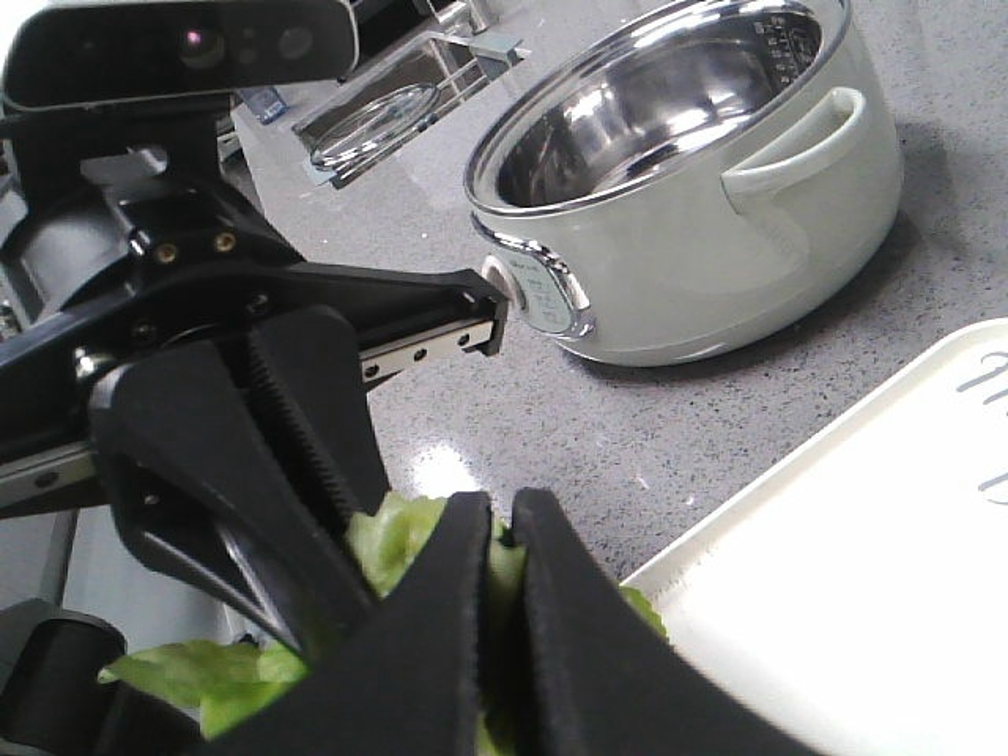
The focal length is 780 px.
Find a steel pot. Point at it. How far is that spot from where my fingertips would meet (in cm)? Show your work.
Where the fingertips would meet: pixel (503, 548), depth: about 12.0 cm
Steel pot: pixel (698, 180), depth: about 36.3 cm
Ahead = object depth - fingertip depth = 36.3 - 12.0 = 24.3 cm
Right of the fingertips: about 9.0 cm
Down from the fingertips: about -11.0 cm
Total distance = sqrt(ahead^2 + right^2 + down^2) = sqrt(24.3^2 + 9.0^2 + (-11.0)^2) = 28.2 cm
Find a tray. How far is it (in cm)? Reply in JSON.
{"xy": [838, 597], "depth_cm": 32.2}
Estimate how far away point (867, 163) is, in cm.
37.7
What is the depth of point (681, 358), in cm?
42.9
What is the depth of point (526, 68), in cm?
109.7
